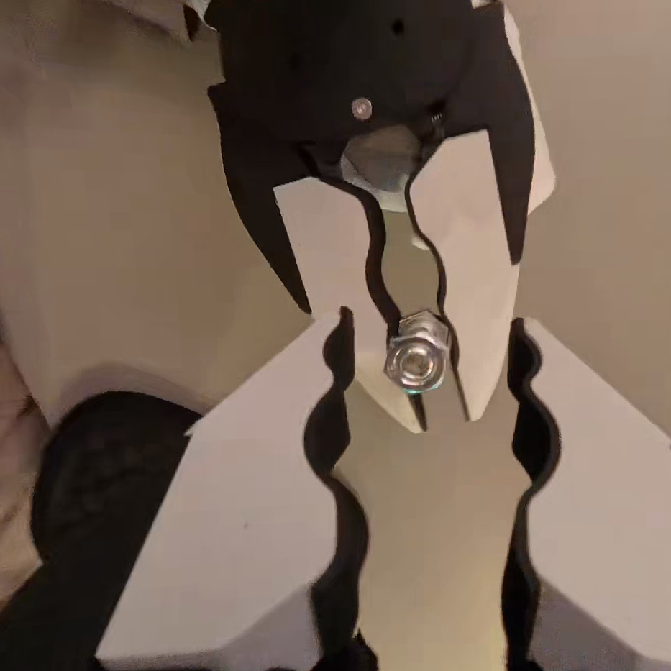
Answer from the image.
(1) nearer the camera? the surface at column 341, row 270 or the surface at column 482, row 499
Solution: the surface at column 341, row 270
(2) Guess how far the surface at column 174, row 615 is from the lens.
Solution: roughly 68 mm
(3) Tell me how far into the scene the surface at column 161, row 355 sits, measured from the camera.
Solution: roughly 337 mm
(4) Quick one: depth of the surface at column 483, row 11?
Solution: roughly 161 mm
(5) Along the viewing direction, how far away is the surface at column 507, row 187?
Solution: roughly 169 mm
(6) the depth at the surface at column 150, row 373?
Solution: roughly 340 mm
